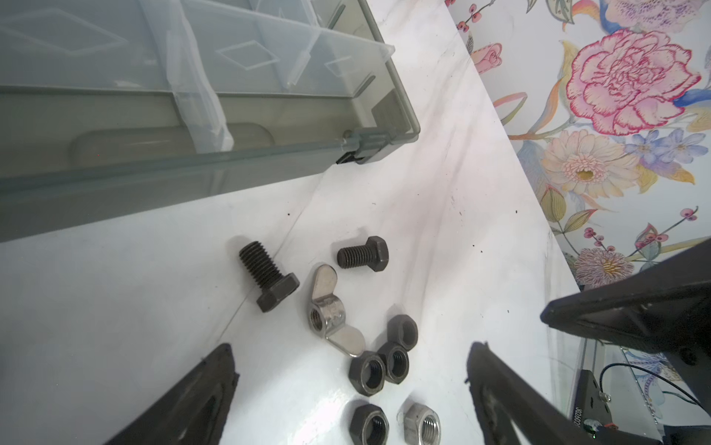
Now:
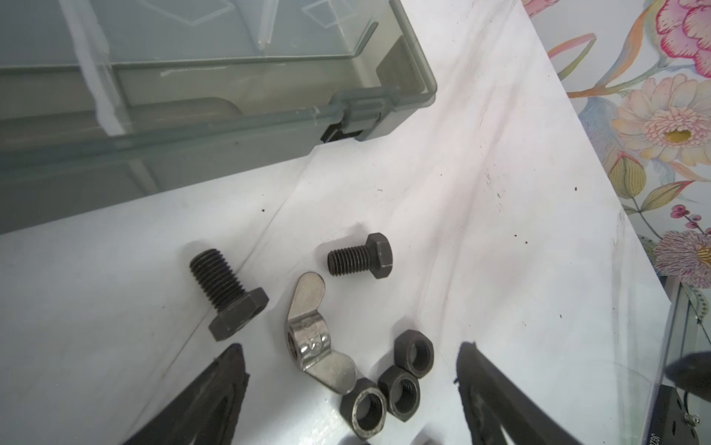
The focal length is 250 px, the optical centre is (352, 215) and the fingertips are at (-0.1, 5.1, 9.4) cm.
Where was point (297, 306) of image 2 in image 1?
[318, 289]
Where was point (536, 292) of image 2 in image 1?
[489, 292]
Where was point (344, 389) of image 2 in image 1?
[356, 353]
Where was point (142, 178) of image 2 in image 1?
[213, 184]
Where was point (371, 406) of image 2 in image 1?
[372, 371]
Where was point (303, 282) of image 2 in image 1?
[321, 272]
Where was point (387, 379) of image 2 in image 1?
[384, 351]
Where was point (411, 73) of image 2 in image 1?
[400, 117]
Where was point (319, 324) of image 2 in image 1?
[337, 303]
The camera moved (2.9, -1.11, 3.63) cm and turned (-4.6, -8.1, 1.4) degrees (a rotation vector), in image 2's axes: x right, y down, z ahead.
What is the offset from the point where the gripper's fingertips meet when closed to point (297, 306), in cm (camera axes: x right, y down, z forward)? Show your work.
Same point in image 1: (318, 289)
Lens distortion: small
Without the rotation = (318, 289) rotated by (4.6, 8.1, -1.4) degrees = (355, 267)
Parallax in x = 355 - 297 = 58 px
Pixels from centre = 355 - 352 = 3 px
Depth = (focal length * move right - pixels from centre * move ahead) / parallax = (250 * 2.9 - 3 * 3.63) / 58 = (725 - 10.89) / 58 = 714.11 / 58 = 12.3 cm
Right of the camera ≈ -2.7 cm
Down from the camera ≈ 4.2 cm
From the fingertips = (right, down, depth) - fingertips = (-2.7, 4.2, 12.3) - (-0.1, 5.1, 9.4) = (-2.6, -0.9, 2.9) cm
Would closing now pinch that exact spot? no
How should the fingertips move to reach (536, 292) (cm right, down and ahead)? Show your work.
Same point in image 1: (489, 292)
Lens distortion: small, but non-square pixels can throw off triangulation
Estimated depth ≈ 22.3 cm
Right of the camera ≈ 16.5 cm
Down from the camera ≈ 6.5 cm
From the fingertips = (right, down, depth) - fingertips = (16.5, 6.5, 22.3) - (-0.1, 5.1, 9.4) = (16.6, 1.4, 12.9) cm
Would closing now pinch that exact spot? no
